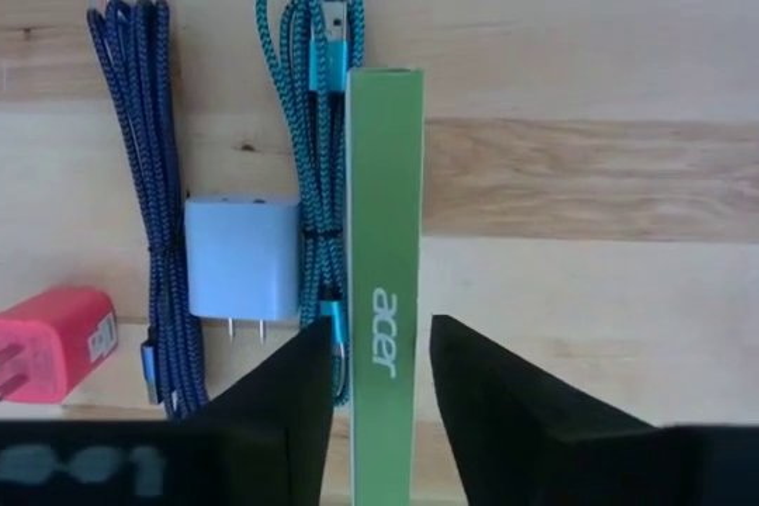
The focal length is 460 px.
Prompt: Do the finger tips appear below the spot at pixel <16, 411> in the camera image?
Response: nope

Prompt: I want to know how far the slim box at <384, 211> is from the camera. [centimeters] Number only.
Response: 9.9

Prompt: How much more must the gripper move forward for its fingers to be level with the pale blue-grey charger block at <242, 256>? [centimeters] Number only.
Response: 5.8

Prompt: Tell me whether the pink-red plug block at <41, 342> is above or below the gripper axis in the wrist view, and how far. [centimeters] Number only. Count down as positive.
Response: 3.1

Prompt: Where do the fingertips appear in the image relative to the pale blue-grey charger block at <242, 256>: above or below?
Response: below

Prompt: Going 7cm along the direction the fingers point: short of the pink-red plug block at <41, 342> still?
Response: nope

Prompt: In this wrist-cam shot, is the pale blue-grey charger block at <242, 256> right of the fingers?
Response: nope

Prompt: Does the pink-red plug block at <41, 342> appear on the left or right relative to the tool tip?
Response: left

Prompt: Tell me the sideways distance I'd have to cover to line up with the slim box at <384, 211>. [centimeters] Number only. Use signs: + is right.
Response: -0.2

